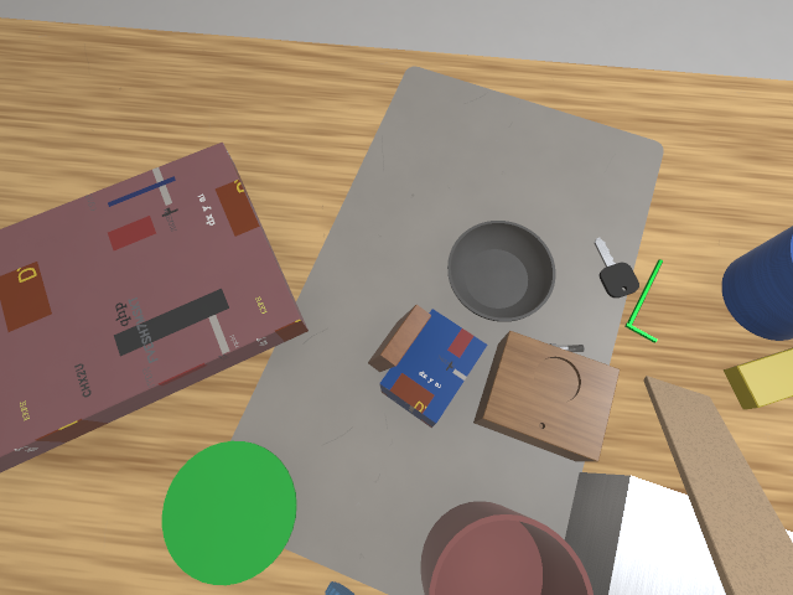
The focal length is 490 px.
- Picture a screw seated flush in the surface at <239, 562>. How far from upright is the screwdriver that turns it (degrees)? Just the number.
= 0
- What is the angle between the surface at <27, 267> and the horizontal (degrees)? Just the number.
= 0
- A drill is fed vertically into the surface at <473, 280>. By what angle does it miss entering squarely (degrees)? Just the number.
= 0
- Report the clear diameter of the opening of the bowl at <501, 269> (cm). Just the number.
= 8.1
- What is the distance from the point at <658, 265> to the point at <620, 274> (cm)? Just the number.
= 3.5
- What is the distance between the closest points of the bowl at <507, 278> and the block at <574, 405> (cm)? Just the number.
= 1.2
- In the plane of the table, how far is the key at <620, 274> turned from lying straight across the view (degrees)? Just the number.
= 71
